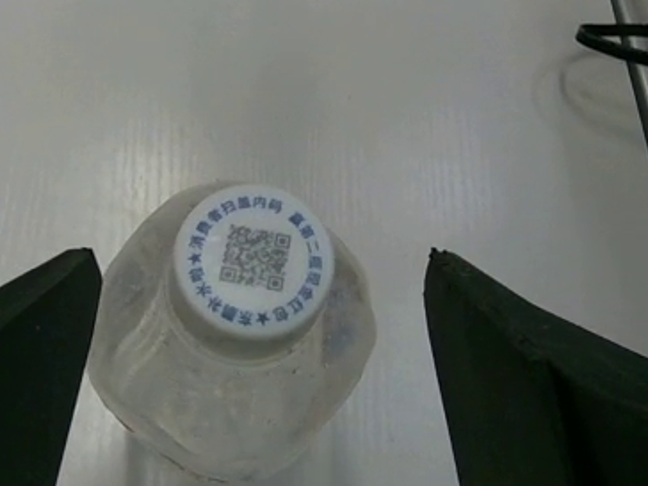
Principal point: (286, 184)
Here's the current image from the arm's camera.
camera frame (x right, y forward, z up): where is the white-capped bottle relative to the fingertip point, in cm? (-0.2, -3.2, -0.7)
